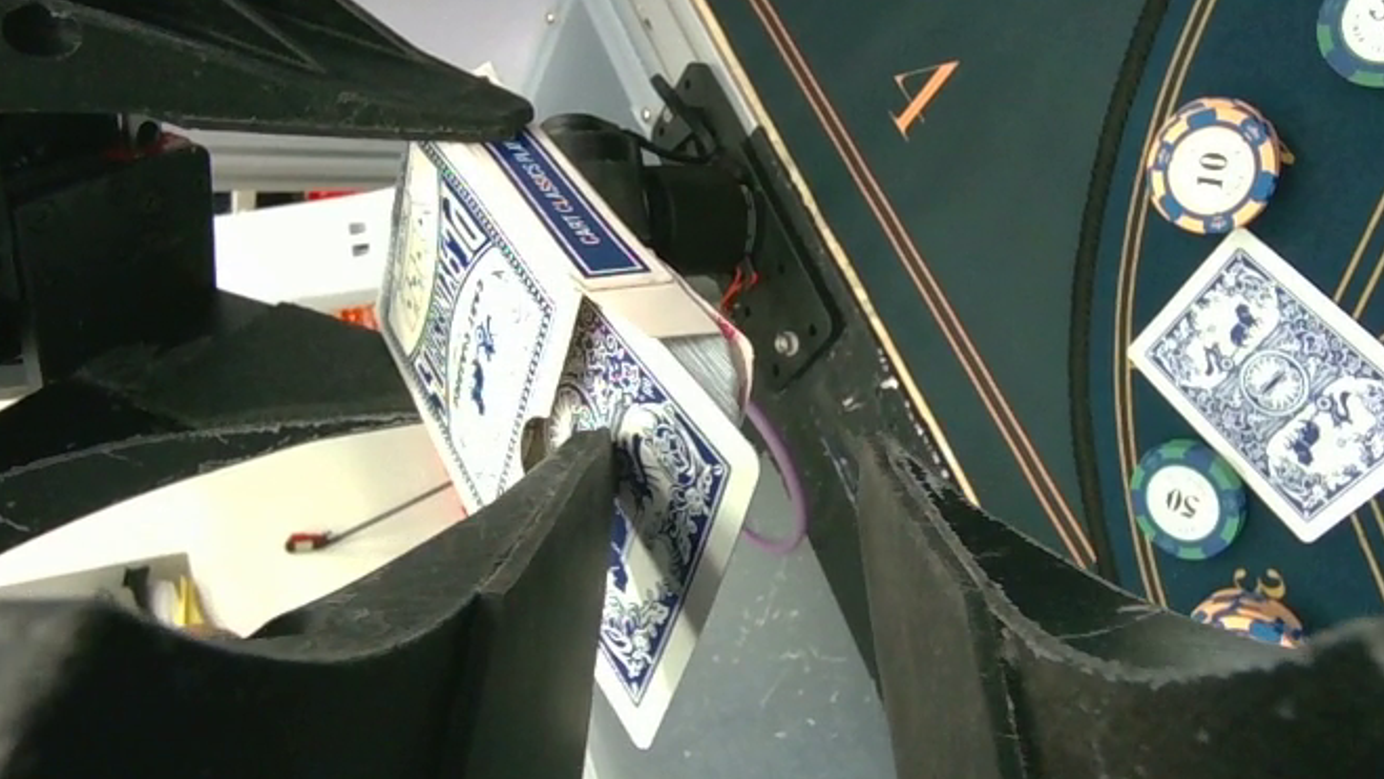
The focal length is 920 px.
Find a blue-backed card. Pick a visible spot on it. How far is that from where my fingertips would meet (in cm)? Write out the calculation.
Where the fingertips would meet: pixel (733, 495), depth: about 14.8 cm
Blue-backed card: pixel (1294, 393), depth: about 29.7 cm
Forward = object depth - fingertip depth = 29.7 - 14.8 = 14.9 cm
Right of the fingertips: about 18.2 cm
Down from the fingertips: about -0.7 cm
Straight-line distance = sqrt(forward^2 + right^2 + down^2) = sqrt(14.9^2 + 18.2^2 + (-0.7)^2) = 23.5 cm
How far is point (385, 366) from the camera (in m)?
0.212
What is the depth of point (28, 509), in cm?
16.8
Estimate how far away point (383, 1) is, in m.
0.663
